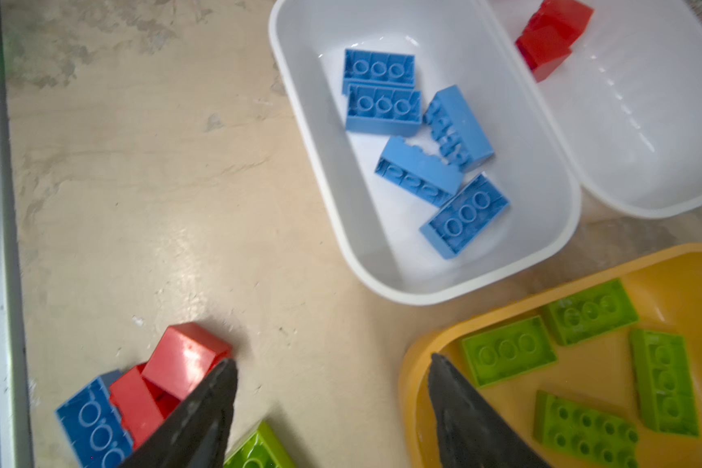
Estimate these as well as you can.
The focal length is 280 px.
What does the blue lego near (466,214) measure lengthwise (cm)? about 6.8 centimetres
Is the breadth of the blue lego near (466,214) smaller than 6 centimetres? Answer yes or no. yes
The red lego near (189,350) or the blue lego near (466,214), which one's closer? the red lego
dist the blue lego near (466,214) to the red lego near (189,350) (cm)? about 22.0 centimetres
